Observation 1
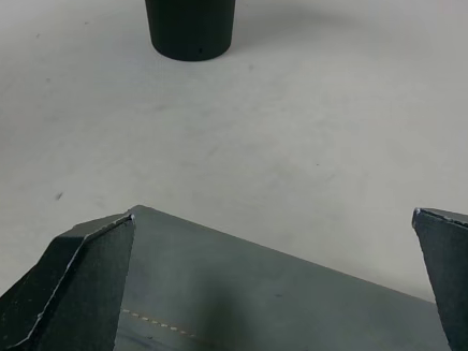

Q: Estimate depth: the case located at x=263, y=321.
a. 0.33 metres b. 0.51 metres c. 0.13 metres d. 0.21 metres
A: c. 0.13 metres
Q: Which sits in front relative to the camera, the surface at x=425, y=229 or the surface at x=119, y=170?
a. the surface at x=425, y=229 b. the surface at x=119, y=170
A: a. the surface at x=425, y=229
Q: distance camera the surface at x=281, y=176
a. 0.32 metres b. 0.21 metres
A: b. 0.21 metres
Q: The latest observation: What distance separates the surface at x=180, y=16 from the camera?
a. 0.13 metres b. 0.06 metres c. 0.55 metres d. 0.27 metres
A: d. 0.27 metres
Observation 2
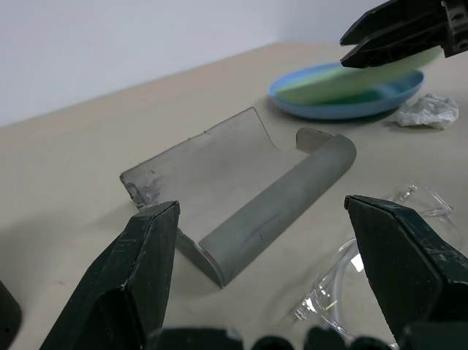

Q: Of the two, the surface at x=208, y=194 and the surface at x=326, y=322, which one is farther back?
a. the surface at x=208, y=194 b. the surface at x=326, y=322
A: a. the surface at x=208, y=194
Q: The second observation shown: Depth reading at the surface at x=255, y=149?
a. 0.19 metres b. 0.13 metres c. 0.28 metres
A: c. 0.28 metres
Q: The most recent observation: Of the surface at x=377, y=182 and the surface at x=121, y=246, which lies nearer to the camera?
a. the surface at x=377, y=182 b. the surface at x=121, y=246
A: b. the surface at x=121, y=246
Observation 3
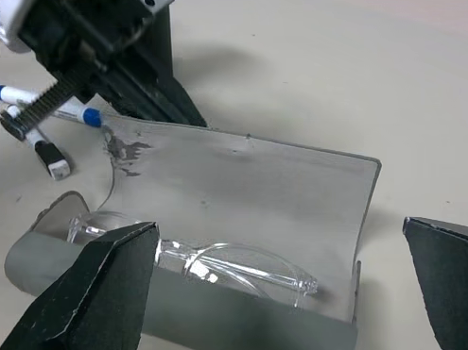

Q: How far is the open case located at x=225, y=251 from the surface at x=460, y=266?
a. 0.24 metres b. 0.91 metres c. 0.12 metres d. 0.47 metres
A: c. 0.12 metres
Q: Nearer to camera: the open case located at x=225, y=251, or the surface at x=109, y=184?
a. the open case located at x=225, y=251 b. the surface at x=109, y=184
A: a. the open case located at x=225, y=251
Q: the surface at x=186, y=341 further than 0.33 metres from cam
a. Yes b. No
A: b. No
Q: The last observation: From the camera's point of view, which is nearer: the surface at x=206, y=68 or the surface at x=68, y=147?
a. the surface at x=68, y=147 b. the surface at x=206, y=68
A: a. the surface at x=68, y=147
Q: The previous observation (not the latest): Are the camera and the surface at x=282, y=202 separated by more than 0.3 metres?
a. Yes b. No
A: b. No
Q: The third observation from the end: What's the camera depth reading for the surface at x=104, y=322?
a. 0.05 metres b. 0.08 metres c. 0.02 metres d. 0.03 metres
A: b. 0.08 metres
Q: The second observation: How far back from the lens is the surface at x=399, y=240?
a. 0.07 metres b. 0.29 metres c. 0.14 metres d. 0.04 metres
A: a. 0.07 metres
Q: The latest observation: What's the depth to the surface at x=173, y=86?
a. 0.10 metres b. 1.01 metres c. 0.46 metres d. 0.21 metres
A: d. 0.21 metres
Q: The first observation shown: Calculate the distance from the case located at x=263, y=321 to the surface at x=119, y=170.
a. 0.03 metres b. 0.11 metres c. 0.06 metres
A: b. 0.11 metres
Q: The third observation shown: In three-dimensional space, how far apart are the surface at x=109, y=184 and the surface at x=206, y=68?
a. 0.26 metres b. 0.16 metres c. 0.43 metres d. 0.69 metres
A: b. 0.16 metres
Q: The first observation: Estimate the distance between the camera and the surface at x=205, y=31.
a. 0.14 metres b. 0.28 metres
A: b. 0.28 metres
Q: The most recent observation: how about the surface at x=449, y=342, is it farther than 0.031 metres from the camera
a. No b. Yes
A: b. Yes
